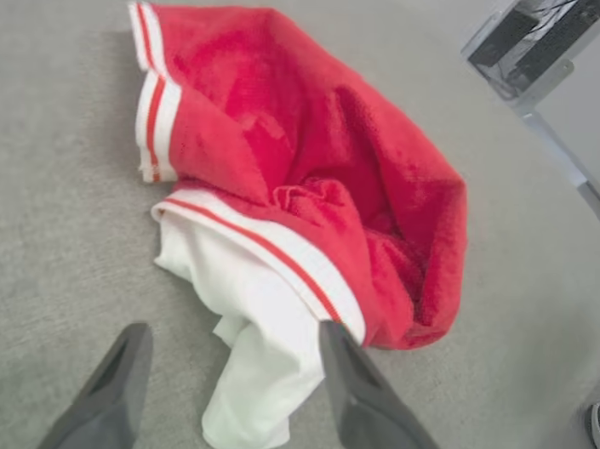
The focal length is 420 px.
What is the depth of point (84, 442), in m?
0.069
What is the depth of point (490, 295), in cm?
29.2
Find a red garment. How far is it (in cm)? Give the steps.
Location: (266, 127)
Opposite edges: (134, 36), (461, 282)
Size in pixels = sqrt((461 - 134)^2 + (282 - 36)^2) = 409 px
True size: about 20.3 cm
Distance = focal length * true size / size in pixels = 420 * 20.3 / 409 = 20.8 cm
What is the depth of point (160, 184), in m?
0.211
